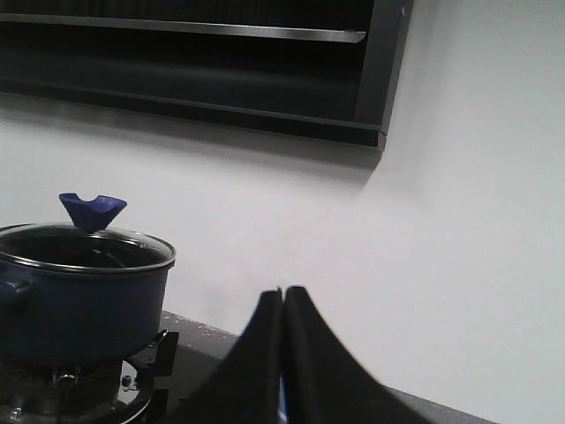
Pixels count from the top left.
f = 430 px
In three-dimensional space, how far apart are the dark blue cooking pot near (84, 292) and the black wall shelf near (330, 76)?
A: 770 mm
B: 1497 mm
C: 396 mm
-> C
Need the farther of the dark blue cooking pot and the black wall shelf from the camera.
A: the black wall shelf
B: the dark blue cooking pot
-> A
